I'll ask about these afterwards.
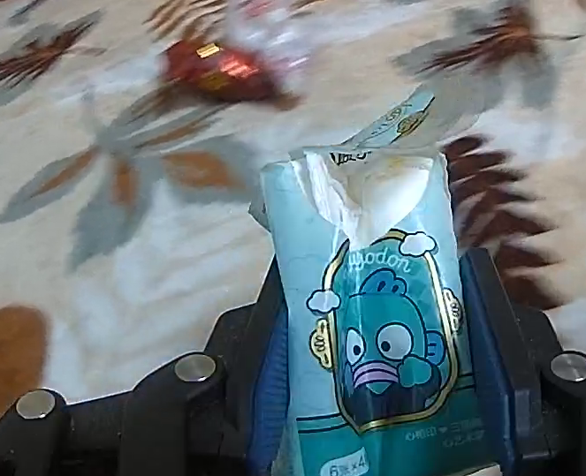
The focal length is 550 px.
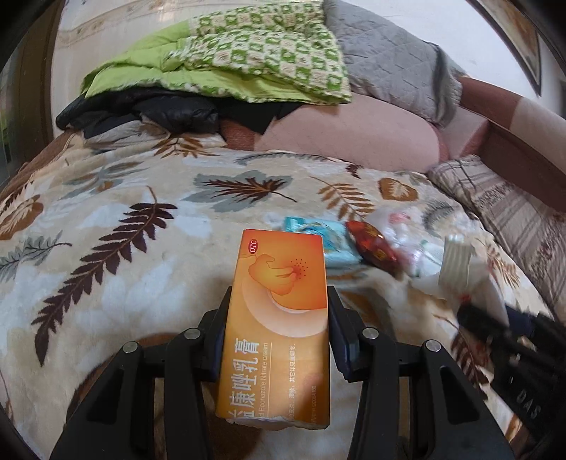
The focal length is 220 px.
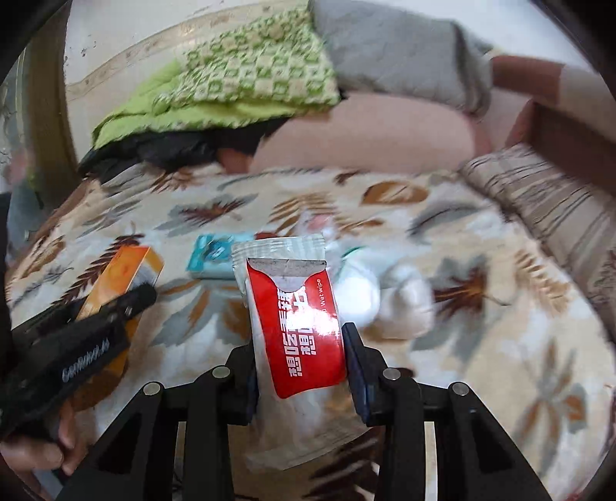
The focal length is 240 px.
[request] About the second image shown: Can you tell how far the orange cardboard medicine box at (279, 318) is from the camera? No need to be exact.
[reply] Around 90mm.
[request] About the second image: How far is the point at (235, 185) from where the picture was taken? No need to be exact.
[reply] The camera is 312mm from the point at (235, 185).
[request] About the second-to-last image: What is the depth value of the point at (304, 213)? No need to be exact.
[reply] 280mm or so.
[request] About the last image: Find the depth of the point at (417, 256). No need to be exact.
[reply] The camera is 267mm from the point at (417, 256).
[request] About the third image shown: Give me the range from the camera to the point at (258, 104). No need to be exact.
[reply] Close to 450mm.
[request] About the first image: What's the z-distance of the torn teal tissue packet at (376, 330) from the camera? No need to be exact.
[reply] Looks like 102mm.
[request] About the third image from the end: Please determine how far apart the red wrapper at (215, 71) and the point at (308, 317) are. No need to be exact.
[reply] 246mm or so.
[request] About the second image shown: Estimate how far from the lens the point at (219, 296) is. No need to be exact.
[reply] Around 164mm.
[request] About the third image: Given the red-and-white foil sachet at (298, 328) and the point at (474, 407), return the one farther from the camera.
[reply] It would be the red-and-white foil sachet at (298, 328).
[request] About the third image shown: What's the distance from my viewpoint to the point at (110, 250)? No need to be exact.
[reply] About 275mm from the camera.
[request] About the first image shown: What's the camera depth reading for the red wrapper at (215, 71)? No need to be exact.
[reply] It's roughly 315mm from the lens.
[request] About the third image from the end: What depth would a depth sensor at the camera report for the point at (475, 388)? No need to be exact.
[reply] The camera is 97mm from the point at (475, 388).
